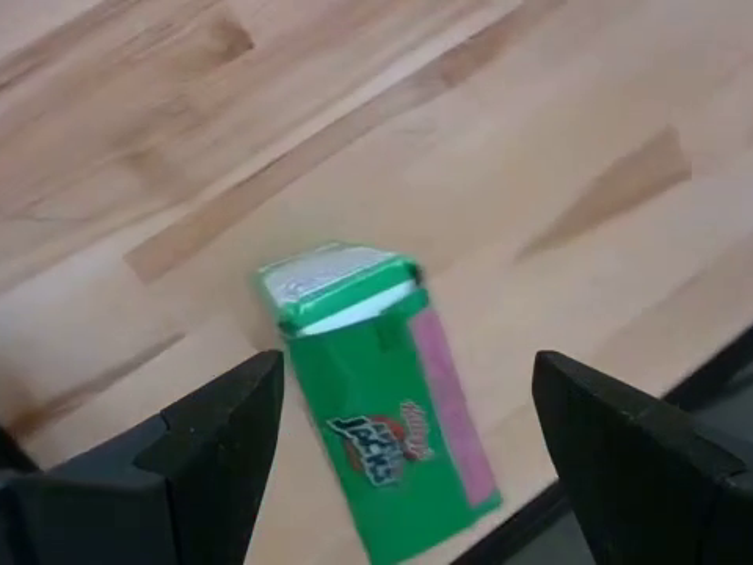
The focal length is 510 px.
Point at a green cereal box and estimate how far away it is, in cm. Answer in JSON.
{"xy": [374, 411], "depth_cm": 13.0}
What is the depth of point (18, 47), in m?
0.203
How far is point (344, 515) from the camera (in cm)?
27.8
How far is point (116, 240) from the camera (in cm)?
22.4
